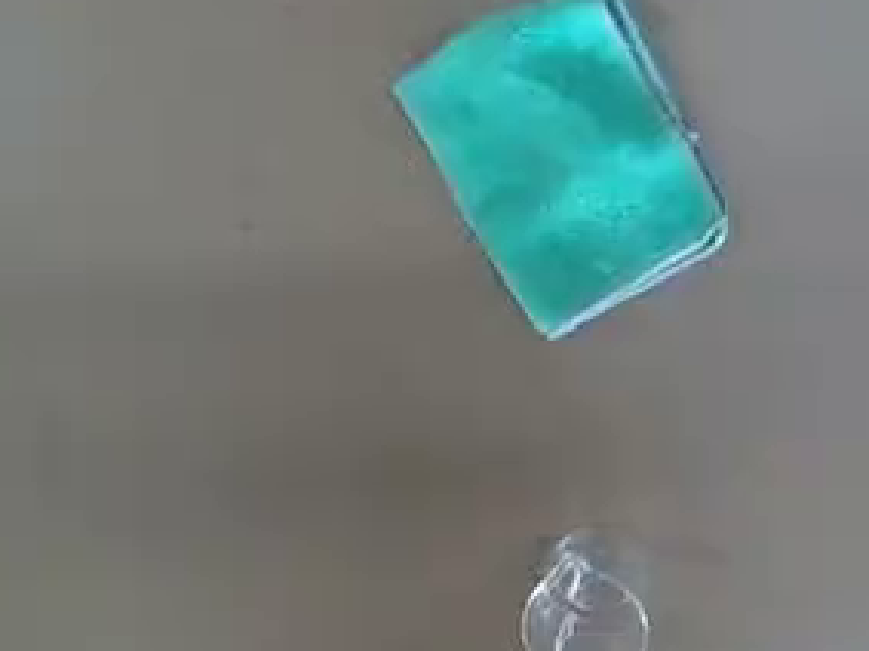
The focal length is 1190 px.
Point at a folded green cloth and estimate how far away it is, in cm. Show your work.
Position in the image: (557, 161)
Edges: (491, 15), (643, 289)
Span in the image = √((643 - 491)² + (289 - 15)²) = 313 px
Physical span ≈ 14.9 cm
Depth = focal length · physical span / span in the image = 1190 · 14.9 / 313 = 56.6 cm
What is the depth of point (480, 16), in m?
0.577
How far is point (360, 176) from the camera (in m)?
0.598
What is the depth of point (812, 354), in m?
0.595
